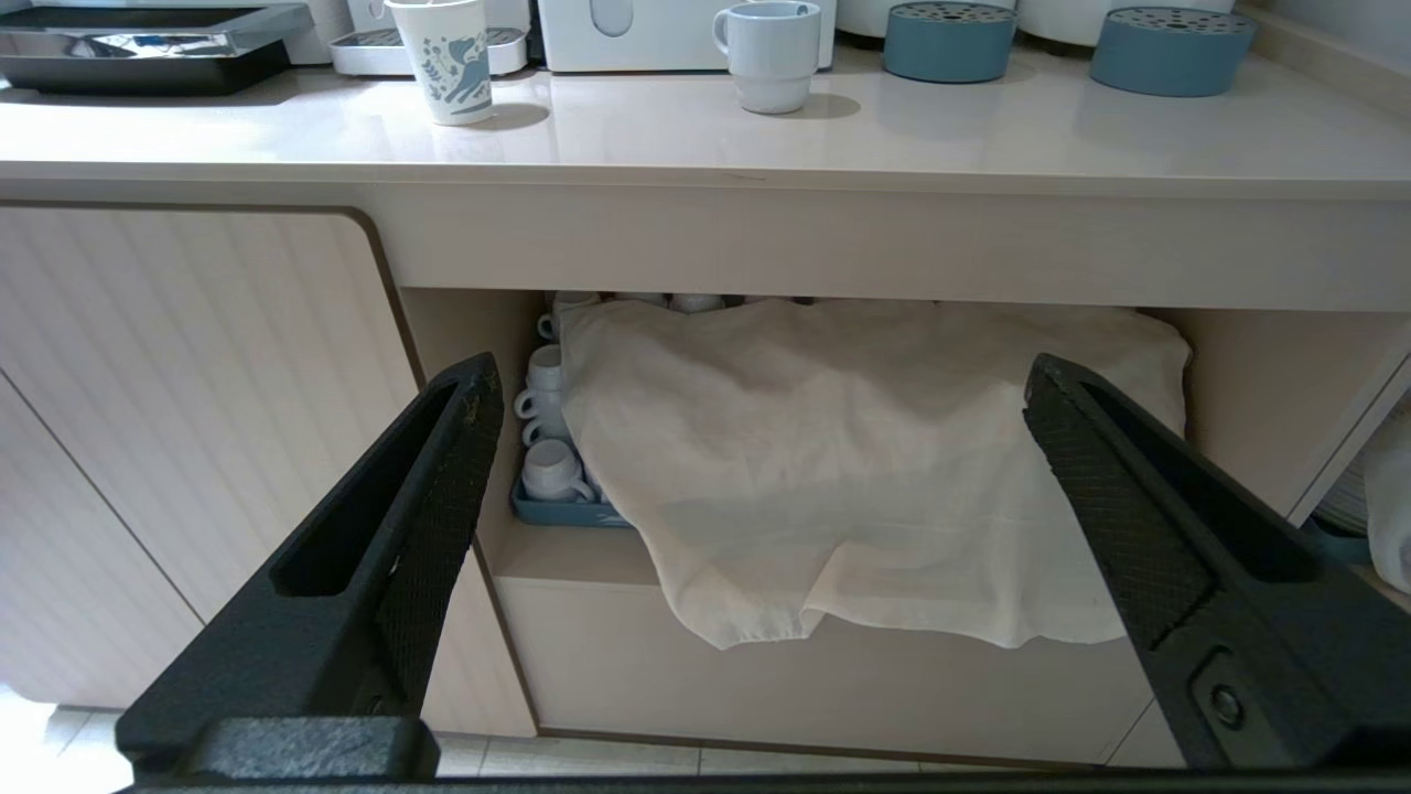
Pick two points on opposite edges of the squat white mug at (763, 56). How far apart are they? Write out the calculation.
True span: about 7.4 cm
Edges: (726, 56), (818, 56)
Span in the image = 818 - 726 = 92 px
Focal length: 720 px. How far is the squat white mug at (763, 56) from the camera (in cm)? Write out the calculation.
Distance from the camera = focal length * true span / span in the image = 720 * 7.4 / 92 = 57.9 cm
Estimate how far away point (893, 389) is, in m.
0.78
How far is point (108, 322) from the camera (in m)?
0.64
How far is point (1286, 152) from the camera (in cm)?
52.3
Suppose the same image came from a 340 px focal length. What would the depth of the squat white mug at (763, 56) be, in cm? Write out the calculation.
Distance from the camera = focal length * true span / span in the image = 340 * 7.4 / 92 = 27.3 cm
